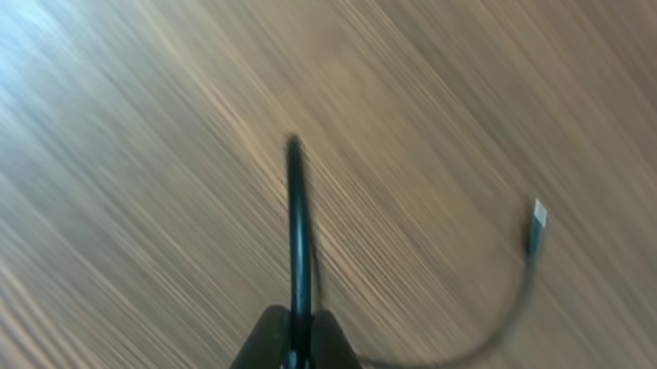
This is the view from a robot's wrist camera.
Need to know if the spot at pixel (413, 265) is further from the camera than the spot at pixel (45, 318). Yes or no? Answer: yes
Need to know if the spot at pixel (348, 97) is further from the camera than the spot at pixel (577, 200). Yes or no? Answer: no
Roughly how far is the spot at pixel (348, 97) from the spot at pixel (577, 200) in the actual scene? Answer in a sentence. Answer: I get 18.9 cm.
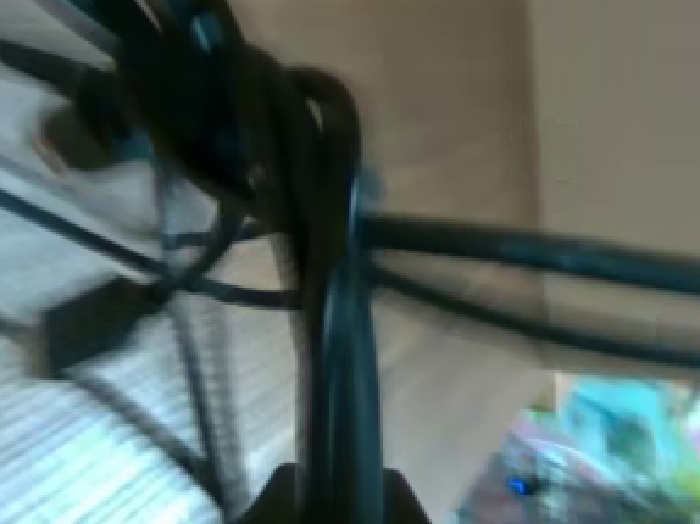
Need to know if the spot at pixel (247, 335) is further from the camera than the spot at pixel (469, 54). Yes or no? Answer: no
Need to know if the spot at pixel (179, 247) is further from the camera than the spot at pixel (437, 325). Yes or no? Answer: no
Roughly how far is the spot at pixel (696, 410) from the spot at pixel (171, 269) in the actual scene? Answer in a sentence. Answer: I get 201.3 cm.
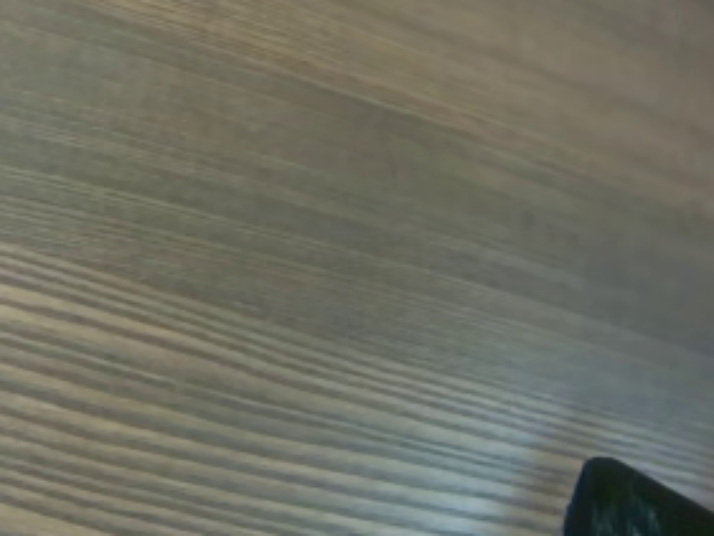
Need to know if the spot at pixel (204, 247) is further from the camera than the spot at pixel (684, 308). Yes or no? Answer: no
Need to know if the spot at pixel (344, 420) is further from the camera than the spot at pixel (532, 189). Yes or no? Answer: no
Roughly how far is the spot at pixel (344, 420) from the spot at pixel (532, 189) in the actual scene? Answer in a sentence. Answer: I get 16.5 cm.
